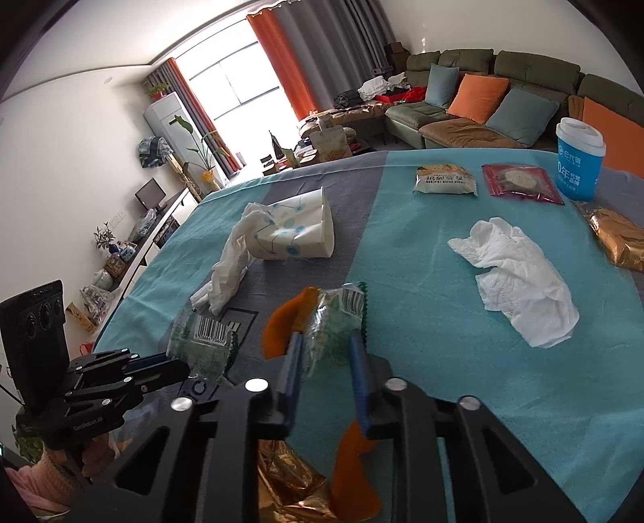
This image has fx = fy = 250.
At what distance from the camera does the barcode at (351, 297) appear?
a) 0.06 metres
b) 0.12 metres
b
In terms of depth, which comes first from the camera: point (514, 211) or point (403, 161)?
a) point (403, 161)
b) point (514, 211)
b
Given the pale cracker packet at (445, 179) and point (440, 100), return the one farther from the camera.
a) point (440, 100)
b) the pale cracker packet at (445, 179)
a
is the red snack packet at (519, 181) closer than 0.08 metres to the camera
a) No
b) Yes
a
So which is further, point (487, 180) or point (205, 139)?
a) point (487, 180)
b) point (205, 139)
b
Which one's further back, point (184, 159) or point (345, 452)?
a) point (345, 452)
b) point (184, 159)
b
Say how far the barcode at (351, 297) is from the pale cracker packet at (445, 179).
a) 0.27 metres
b) 0.17 metres
c) 0.11 metres
d) 0.44 metres
b
